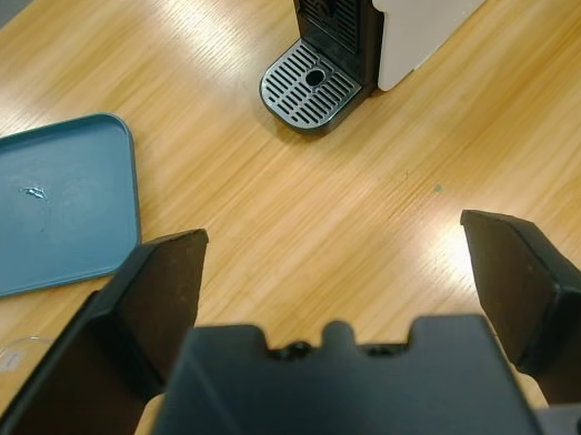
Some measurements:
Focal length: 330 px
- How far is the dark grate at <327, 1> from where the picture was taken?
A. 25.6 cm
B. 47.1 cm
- A
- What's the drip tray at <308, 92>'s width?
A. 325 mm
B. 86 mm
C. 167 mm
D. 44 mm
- B
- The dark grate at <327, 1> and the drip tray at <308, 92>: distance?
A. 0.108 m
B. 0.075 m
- B
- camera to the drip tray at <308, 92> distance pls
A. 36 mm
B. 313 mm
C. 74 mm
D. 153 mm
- B
